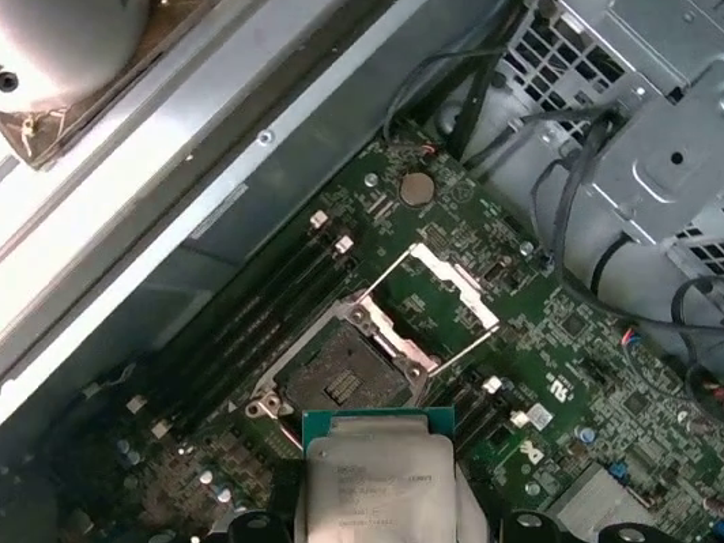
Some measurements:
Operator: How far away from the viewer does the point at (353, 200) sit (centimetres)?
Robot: 32.4
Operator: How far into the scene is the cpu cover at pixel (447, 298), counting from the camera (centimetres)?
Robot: 32.1
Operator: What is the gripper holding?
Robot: A computer processor (CPU)
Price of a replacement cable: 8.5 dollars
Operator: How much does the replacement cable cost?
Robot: 8.5 dollars
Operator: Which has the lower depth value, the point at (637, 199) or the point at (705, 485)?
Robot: point at (637, 199)
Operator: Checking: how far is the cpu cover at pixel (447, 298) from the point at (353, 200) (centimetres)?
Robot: 8.1
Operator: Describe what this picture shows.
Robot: A processor is held above an open socket on a green motherboard inside a grey metal computer case, with black cables and a vented panel at the upper right.
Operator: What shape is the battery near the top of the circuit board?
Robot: Round, like a coin
